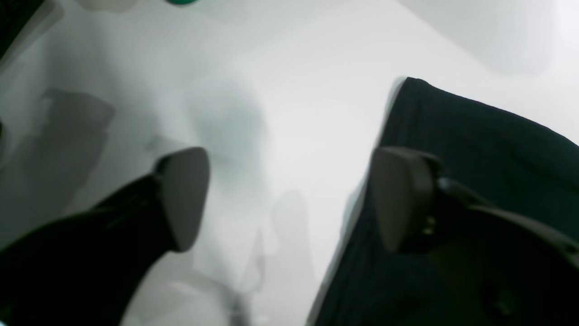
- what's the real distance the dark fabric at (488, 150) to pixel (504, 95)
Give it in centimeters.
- 4.9 centimeters.
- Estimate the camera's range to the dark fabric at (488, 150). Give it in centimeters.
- 19.5 centimeters.
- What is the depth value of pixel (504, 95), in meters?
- 0.201 meters.
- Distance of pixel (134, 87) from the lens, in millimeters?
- 234 millimeters.
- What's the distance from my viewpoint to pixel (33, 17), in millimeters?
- 273 millimeters.
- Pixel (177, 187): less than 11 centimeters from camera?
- Yes.
